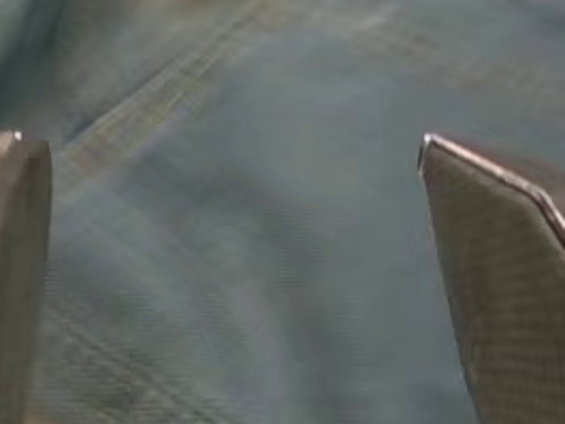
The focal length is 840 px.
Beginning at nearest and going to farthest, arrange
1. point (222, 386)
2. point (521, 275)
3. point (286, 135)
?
1. point (521, 275)
2. point (222, 386)
3. point (286, 135)

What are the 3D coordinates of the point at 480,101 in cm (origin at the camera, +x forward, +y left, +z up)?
(22.5, -5.2, 2.9)

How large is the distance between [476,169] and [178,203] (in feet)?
0.453

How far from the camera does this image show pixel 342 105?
0.761ft

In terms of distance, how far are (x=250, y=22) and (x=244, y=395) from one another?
0.435 ft

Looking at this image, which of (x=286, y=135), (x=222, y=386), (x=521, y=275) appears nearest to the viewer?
(x=521, y=275)

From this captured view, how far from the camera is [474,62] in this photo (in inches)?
9.27

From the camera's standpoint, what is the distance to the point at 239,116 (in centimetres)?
23.6

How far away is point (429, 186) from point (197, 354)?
0.096m

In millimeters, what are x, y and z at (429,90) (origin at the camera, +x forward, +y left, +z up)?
(230, -39, 33)

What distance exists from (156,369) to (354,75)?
4.08 inches

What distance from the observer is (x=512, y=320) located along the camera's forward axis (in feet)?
0.266

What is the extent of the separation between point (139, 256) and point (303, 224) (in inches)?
1.60

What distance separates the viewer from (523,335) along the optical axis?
0.079 meters

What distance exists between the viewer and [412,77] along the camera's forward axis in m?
0.234

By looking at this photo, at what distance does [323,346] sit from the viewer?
7.11 inches

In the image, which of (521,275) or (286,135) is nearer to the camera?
(521,275)

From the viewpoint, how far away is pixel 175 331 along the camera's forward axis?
0.188 metres

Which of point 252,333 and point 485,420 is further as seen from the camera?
point 252,333

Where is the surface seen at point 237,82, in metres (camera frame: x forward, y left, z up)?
(0.246, 0.014, 0.038)

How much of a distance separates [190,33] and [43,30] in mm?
47

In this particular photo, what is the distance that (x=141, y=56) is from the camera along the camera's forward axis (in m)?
0.259
